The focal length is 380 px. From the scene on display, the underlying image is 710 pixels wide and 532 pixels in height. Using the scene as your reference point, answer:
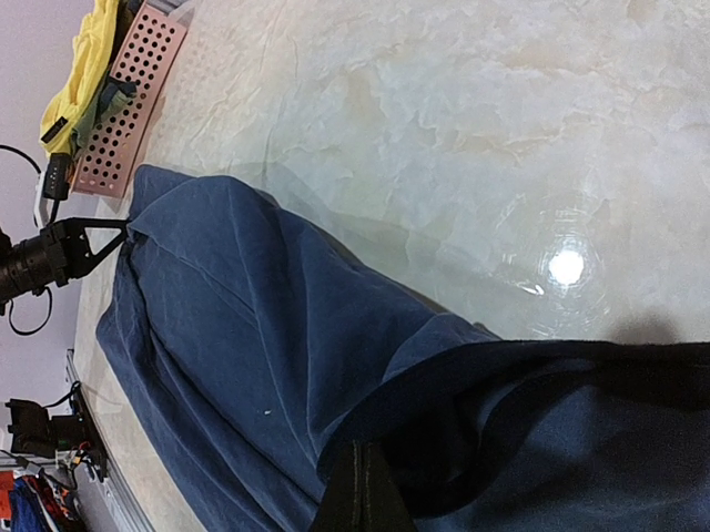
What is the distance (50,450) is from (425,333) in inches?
24.85

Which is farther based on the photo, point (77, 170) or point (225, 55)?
point (77, 170)

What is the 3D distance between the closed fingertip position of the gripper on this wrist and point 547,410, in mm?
83

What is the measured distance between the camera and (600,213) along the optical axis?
135 mm

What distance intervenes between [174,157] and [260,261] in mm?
247

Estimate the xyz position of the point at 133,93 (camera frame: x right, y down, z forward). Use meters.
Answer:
(-0.282, -0.216, 0.387)

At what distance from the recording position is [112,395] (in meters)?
0.424

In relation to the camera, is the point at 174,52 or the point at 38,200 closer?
the point at 38,200

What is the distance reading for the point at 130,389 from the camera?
343mm

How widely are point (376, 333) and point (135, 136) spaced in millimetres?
475

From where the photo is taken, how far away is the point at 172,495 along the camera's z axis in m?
0.307

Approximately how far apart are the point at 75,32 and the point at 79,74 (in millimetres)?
255

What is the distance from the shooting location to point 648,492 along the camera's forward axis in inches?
3.71

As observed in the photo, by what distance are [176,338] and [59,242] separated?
0.175 m

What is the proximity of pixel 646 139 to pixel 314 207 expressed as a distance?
18.6cm

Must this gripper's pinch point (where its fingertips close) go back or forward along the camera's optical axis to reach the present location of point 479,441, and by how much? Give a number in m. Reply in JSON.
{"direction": "forward", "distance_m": 0.048}

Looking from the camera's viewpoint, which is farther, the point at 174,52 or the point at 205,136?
the point at 174,52

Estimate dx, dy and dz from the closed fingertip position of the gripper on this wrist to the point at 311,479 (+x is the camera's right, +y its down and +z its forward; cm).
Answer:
(-2.9, 7.7, 10.9)

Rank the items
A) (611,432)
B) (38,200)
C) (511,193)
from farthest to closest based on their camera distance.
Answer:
(38,200)
(511,193)
(611,432)

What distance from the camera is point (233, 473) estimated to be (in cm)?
23.2

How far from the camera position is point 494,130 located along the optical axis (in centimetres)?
16.8

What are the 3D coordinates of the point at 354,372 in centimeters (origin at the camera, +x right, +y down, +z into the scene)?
(-0.1, 4.7, 15.9)

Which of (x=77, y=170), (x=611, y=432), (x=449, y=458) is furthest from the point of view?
(x=77, y=170)

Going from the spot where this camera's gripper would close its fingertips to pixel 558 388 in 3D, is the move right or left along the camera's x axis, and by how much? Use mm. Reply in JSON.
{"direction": "right", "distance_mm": 78}

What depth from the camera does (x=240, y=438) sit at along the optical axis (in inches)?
9.39

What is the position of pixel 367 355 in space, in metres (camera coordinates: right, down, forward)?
(0.005, 0.039, 0.161)

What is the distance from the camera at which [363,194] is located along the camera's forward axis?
21.0cm
